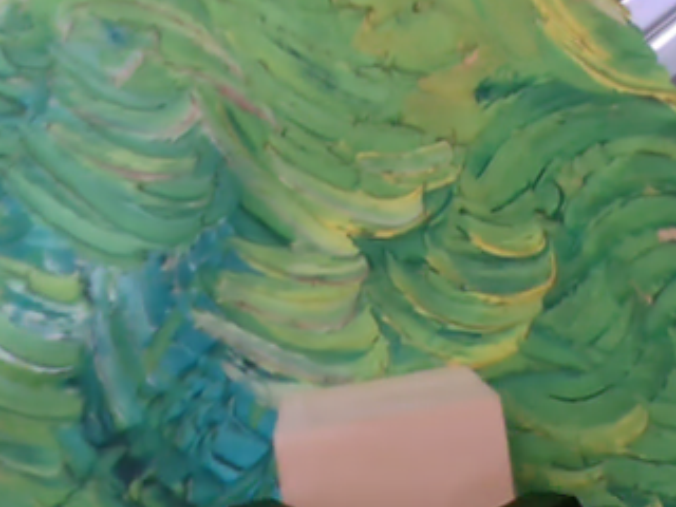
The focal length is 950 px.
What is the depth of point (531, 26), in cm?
31.1
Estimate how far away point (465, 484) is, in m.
0.251
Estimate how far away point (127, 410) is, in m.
0.296
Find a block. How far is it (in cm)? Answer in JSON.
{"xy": [393, 442], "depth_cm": 24.9}
